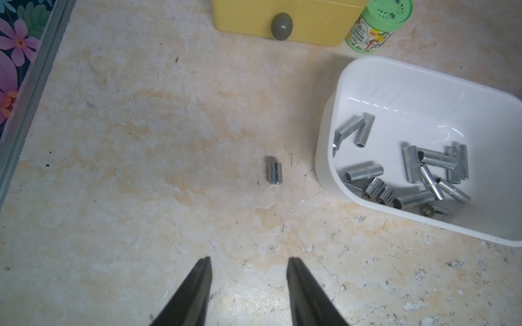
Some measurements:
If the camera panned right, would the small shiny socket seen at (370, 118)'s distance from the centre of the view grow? No.
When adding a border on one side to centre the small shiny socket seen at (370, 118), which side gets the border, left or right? Right.
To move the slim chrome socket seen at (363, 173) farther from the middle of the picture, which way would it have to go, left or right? Right.
